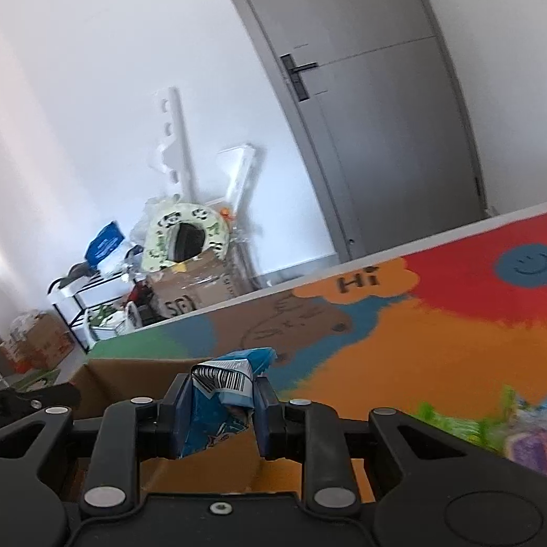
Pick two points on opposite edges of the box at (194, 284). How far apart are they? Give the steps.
True size: about 40.8 cm
Opposite edges: (157, 300), (234, 268)
Apparent size = sqrt((234 - 157)^2 + (300 - 268)^2) = 83 px
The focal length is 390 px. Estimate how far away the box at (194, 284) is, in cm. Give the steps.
Depth = focal length * true size / apparent size = 390 * 40.8 / 83 = 191.7 cm
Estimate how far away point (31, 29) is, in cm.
160.3
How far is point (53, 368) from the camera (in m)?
2.424
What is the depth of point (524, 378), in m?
0.234
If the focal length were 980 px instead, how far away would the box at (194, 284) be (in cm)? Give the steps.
Depth = focal length * true size / apparent size = 980 * 40.8 / 83 = 481.7 cm
